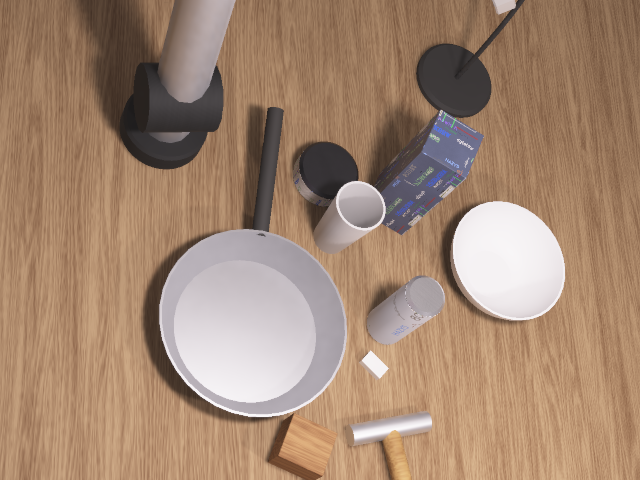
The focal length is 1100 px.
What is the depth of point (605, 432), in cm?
151.8
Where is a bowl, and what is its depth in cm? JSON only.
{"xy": [507, 261], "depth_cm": 155.8}
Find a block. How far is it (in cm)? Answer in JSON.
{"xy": [302, 447], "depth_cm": 131.4}
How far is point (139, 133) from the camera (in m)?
1.40
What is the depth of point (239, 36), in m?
1.54
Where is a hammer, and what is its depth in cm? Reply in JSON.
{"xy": [391, 438], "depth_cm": 137.9}
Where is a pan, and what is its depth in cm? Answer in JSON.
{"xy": [254, 312], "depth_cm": 139.8}
